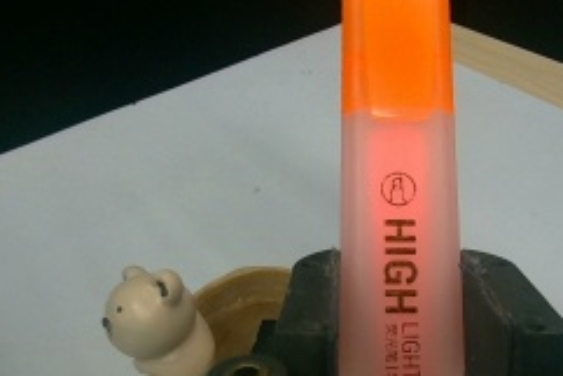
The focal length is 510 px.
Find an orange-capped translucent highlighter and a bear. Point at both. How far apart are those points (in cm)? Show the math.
Orange-capped translucent highlighter: at (400, 363), depth ≈ 8.1 cm
Bear: at (157, 328), depth ≈ 14.3 cm
Difference in the image plane ≈ 6.3 cm
Depth difference = 14.3 − 8.1 = 6.2 cm
Distance = √(difference in the image plane² + depth difference²) = √(6.3² + 6.2²) = 8.8 cm
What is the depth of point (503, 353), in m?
0.07
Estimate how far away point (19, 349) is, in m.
0.26
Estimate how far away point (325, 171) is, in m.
0.35
